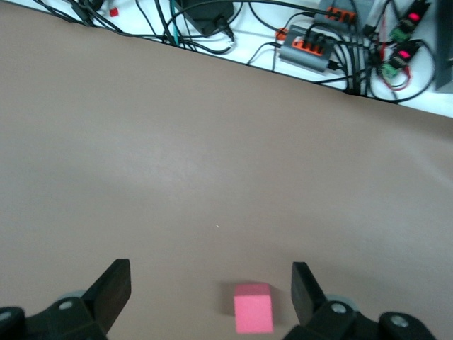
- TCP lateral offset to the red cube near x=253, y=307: Right: 5 cm
